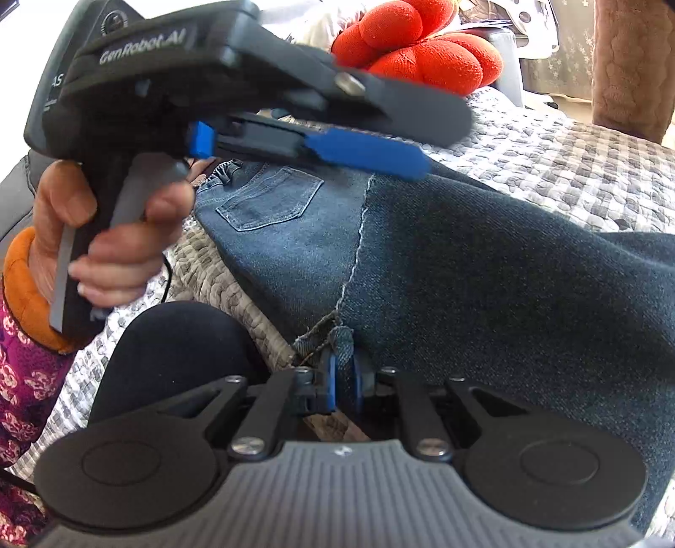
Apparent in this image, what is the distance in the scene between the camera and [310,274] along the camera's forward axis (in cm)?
24.3

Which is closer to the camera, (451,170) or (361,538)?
(361,538)

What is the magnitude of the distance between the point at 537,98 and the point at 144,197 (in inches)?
67.54

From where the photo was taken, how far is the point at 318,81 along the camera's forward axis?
2.69 inches

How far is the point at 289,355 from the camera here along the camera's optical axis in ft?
0.718

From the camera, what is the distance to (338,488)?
4.4 cm

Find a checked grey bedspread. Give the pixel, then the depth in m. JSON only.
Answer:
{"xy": [570, 160], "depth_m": 0.265}

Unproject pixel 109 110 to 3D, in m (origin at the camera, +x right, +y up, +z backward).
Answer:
(-0.075, 0.055, -0.069)

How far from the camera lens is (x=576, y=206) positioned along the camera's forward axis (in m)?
0.216

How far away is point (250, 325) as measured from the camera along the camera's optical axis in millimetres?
255

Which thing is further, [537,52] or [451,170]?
[537,52]

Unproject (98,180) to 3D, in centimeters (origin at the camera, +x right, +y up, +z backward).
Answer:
(-10.0, 4.1, -9.5)

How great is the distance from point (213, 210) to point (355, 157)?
0.951 ft

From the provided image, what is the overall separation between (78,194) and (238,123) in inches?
3.13

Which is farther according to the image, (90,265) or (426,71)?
(426,71)

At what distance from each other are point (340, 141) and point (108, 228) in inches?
4.47

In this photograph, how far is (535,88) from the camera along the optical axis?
1.417 metres

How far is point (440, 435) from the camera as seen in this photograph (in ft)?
0.191

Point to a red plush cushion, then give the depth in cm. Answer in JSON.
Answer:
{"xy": [422, 51], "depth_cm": 45.9}
